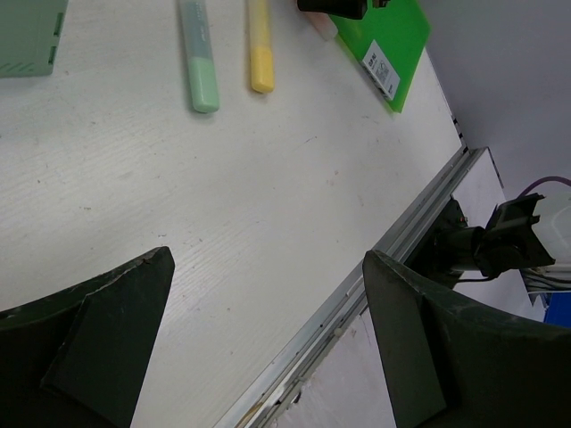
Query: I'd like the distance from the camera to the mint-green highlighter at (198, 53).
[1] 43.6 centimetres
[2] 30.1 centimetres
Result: 2
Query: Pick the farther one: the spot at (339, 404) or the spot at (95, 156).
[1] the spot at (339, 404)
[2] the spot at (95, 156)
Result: 1
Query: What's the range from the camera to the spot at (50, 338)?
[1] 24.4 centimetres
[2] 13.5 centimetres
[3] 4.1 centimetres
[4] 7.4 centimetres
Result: 4
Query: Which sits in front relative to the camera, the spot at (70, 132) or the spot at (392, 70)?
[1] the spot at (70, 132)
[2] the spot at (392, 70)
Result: 1
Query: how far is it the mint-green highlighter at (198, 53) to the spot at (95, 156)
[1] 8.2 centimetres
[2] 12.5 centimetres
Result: 2
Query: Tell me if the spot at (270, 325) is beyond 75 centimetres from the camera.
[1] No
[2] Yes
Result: 1
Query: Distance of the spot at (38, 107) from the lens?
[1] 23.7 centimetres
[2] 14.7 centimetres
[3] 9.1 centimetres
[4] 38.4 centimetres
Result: 1
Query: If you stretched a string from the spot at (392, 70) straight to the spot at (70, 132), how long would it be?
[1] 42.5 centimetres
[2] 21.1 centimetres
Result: 1
